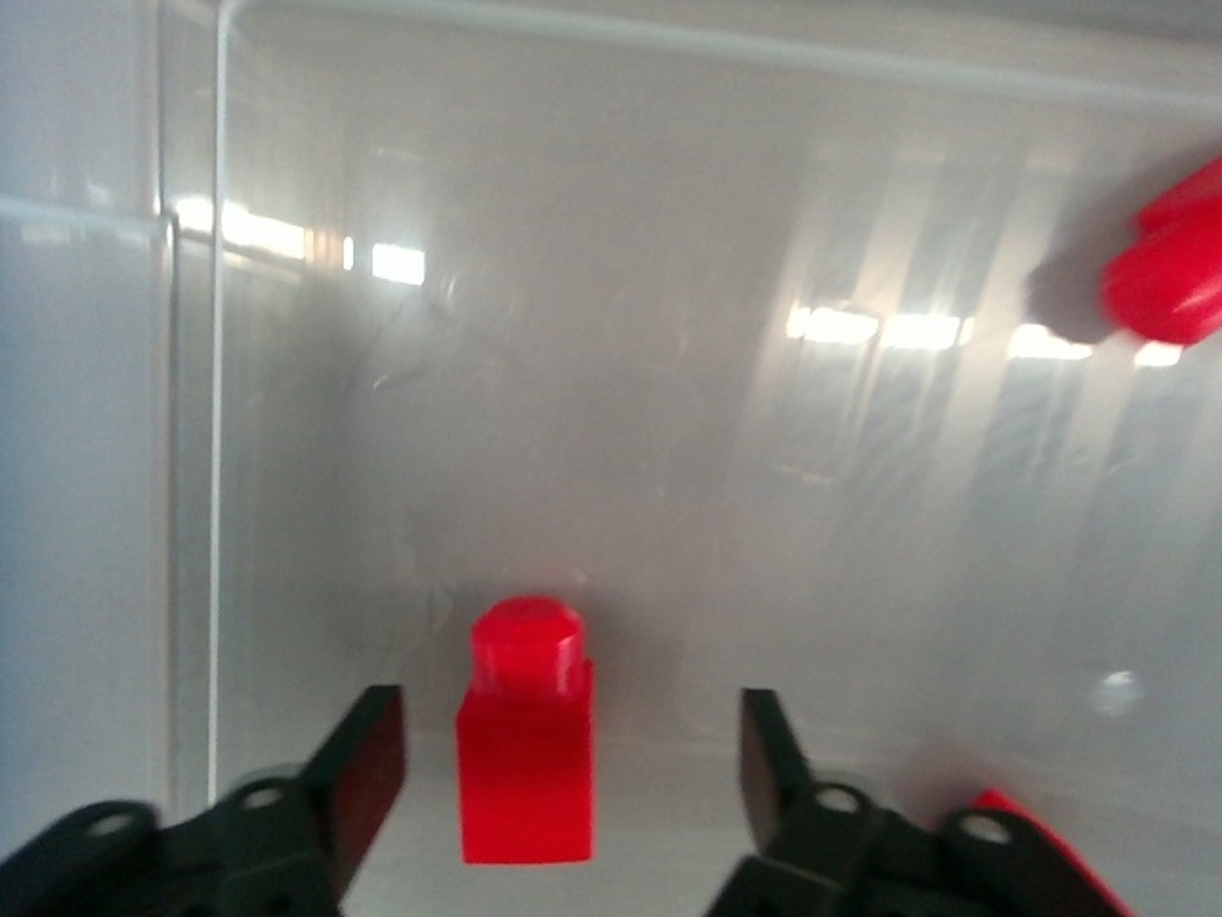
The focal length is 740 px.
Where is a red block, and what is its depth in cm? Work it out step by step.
Pixel: (526, 755)
Edge pixels: (526, 597), (526, 864)
Size in pixels = 864 - 597 = 267 px
True size ≈ 6.0 cm
Distance from the camera = focal length × true size / size in pixels = 740 × 6.0 / 267 = 16.6 cm
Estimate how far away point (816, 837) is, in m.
0.101
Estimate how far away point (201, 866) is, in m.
0.103
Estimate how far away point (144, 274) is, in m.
0.179
